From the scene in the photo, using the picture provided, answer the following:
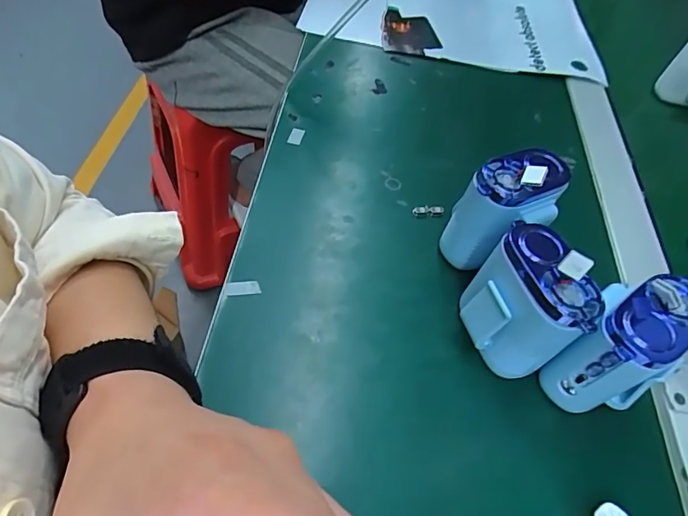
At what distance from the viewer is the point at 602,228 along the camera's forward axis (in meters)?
0.466

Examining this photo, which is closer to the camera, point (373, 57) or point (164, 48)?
point (373, 57)

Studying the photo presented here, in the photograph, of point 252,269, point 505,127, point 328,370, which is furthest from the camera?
point 505,127

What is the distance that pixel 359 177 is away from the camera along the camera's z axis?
411mm

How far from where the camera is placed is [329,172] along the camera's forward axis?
41.6 cm

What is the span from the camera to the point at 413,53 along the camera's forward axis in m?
0.531

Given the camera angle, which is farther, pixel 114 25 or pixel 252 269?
pixel 114 25

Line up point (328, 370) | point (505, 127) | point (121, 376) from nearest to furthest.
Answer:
point (121, 376)
point (328, 370)
point (505, 127)

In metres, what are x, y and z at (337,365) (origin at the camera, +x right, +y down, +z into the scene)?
(-0.005, 0.069, 0.305)

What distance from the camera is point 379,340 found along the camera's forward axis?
322mm

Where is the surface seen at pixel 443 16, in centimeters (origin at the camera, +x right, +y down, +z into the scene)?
(14.6, -35.9, 71.7)

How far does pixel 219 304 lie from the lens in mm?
316

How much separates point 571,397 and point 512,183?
136 mm

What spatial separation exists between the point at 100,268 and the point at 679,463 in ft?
1.196

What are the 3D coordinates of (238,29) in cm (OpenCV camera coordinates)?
(-16.0, -34.5, 70.6)

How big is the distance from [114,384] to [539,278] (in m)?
0.223

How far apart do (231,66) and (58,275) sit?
55.4 cm

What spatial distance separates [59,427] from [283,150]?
295 mm

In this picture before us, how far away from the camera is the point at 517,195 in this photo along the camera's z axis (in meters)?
0.309

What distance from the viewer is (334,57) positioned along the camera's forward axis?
510 mm

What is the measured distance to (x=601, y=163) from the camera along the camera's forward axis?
473 mm

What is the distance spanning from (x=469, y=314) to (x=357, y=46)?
0.352m

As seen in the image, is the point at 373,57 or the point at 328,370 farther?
the point at 373,57
